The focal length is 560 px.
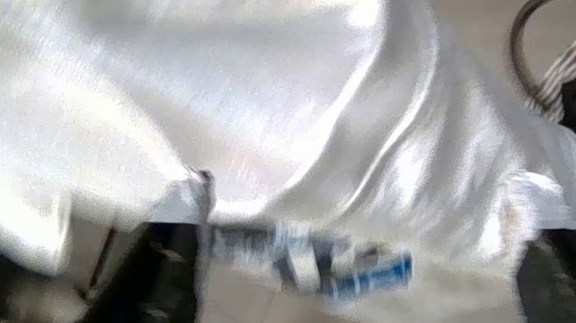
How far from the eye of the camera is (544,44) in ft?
3.210

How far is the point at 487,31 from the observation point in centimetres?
107.5

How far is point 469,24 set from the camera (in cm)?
110.4

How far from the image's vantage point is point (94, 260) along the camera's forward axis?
66.20 inches
